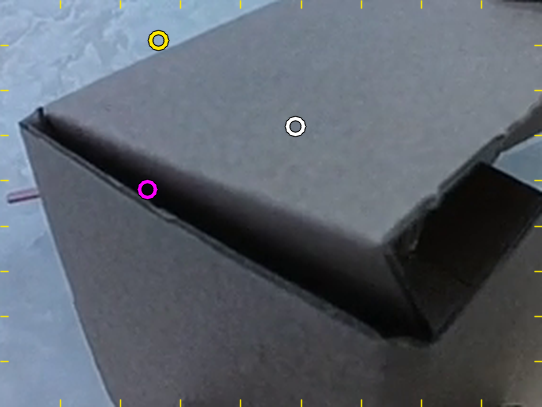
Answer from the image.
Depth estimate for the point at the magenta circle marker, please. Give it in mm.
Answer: 76
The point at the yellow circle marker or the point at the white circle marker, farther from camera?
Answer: point at the yellow circle marker
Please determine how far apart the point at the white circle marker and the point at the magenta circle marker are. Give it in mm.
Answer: 18
